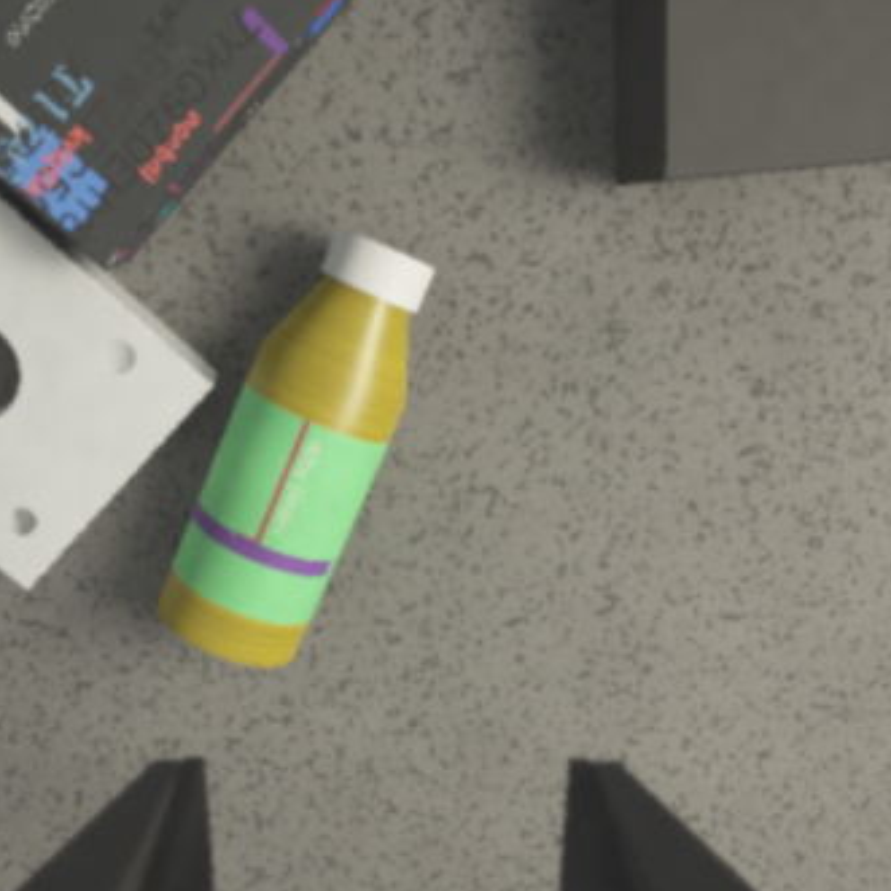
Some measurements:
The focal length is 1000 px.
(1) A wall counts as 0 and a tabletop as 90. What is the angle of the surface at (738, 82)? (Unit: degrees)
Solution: About 90°
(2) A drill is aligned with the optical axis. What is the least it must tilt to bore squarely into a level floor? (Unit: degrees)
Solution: About 16°
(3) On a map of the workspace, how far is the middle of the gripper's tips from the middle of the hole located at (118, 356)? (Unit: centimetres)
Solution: About 6.3 cm
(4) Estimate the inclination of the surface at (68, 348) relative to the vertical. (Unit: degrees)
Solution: About 90°
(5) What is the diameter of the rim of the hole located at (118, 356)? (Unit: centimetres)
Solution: About 1.0 cm
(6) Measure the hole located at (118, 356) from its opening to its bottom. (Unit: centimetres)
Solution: About 0.3 cm
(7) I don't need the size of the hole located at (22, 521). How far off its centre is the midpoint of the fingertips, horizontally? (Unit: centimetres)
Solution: About 9.2 cm
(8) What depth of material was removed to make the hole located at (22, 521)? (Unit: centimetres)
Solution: About 0.8 cm
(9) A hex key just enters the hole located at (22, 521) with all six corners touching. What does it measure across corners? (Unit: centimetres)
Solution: About 0.9 cm
